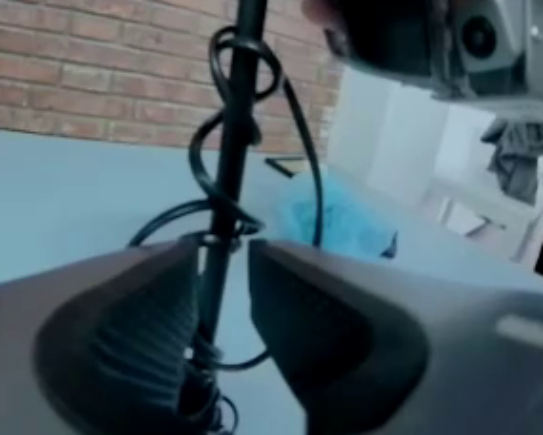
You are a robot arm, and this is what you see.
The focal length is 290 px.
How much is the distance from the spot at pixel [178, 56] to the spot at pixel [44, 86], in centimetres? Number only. 32.7
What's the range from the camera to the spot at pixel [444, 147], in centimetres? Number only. 118.9
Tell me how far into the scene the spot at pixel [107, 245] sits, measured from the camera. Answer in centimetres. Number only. 34.4
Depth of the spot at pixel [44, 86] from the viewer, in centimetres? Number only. 46.6
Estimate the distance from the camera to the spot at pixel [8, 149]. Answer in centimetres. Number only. 42.0
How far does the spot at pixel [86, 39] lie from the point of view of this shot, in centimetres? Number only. 45.6
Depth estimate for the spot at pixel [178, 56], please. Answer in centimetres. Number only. 58.3
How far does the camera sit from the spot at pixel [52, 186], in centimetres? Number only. 39.6
